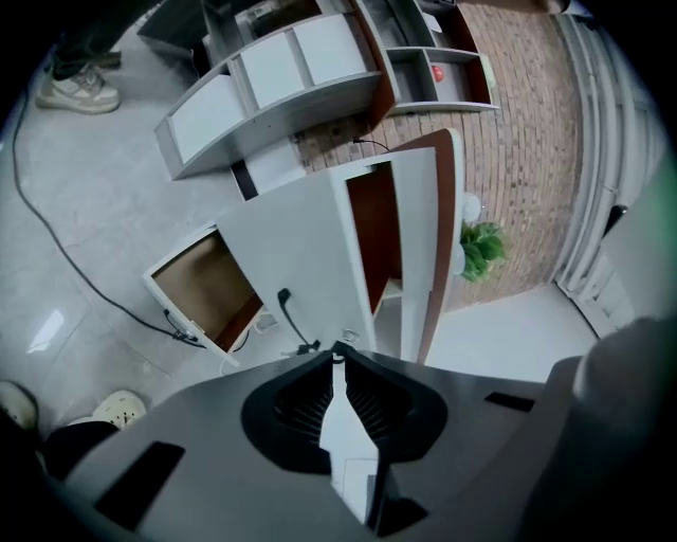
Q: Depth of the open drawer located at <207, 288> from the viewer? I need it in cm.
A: 39.9 cm
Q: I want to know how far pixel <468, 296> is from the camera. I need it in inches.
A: 44.5 in
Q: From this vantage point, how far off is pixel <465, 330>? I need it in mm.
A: 1049 mm
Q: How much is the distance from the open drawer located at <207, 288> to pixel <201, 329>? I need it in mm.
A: 192 mm
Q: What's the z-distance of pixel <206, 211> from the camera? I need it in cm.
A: 51.4 cm
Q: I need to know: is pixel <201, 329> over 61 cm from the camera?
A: No
